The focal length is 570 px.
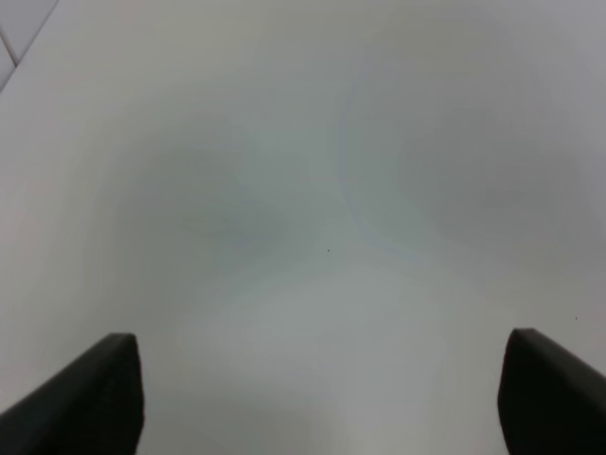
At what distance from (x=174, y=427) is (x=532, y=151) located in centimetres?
31.7

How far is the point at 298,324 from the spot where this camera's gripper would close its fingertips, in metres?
0.23

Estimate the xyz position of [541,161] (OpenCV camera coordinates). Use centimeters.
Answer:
(17.2, -5.1, 42.9)

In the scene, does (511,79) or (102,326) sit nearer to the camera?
(102,326)

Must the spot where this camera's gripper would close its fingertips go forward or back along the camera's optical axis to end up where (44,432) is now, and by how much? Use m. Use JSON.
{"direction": "back", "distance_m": 0.040}

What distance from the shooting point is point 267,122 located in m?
0.44

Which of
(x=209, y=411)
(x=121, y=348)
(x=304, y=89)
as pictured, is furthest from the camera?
(x=304, y=89)

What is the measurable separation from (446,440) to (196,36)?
36.8cm

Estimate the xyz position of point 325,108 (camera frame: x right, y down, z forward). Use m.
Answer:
(0.013, -0.095, 0.448)

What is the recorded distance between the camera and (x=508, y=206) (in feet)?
1.33

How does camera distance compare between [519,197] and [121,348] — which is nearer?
[121,348]

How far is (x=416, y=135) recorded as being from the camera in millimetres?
437

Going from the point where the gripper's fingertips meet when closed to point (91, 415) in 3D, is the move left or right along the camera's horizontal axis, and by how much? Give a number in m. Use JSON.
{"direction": "left", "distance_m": 0.040}

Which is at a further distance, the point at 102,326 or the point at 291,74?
the point at 291,74

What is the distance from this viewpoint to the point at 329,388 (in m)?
0.33

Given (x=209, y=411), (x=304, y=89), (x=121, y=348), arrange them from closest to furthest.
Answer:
(x=121, y=348)
(x=209, y=411)
(x=304, y=89)

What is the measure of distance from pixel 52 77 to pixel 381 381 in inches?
13.28

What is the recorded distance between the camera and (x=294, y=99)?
45.1 cm

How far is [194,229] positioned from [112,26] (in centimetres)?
22.4

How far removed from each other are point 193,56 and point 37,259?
0.685 ft

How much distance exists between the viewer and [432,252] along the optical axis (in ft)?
1.25

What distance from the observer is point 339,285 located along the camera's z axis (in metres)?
0.36

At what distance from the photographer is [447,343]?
34.6 cm

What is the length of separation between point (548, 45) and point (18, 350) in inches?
18.66

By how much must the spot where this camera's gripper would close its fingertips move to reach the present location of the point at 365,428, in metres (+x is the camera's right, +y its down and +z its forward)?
(0.028, 0.079, 0.194)

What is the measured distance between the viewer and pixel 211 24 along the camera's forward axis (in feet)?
1.64

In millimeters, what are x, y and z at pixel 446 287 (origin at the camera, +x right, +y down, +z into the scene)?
(88, 36, 366)
